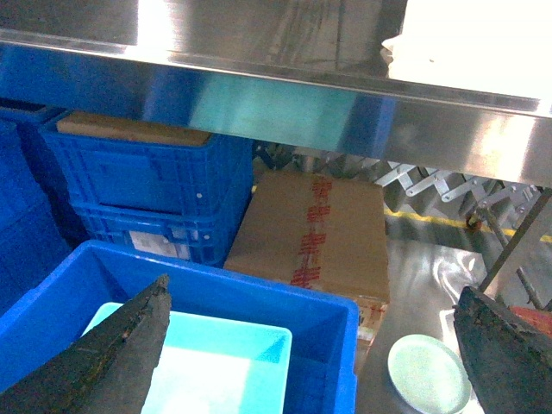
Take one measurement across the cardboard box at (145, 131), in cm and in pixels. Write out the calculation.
Actual span ≈ 27.9 cm
Opposite edges: (58, 120), (208, 139)
Span in the image = √((208 - 58)² + (139 - 120)²) = 151 px
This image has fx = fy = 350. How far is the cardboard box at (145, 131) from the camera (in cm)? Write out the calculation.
Distance from the camera = focal length × actual span / span in the image = 350 × 27.9 / 151 = 64.7 cm
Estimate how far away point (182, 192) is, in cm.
66.1
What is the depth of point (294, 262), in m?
0.81
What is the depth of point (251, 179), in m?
1.00
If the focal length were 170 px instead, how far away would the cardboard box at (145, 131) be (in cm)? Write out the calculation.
Distance from the camera = focal length × actual span / span in the image = 170 × 27.9 / 151 = 31.4 cm
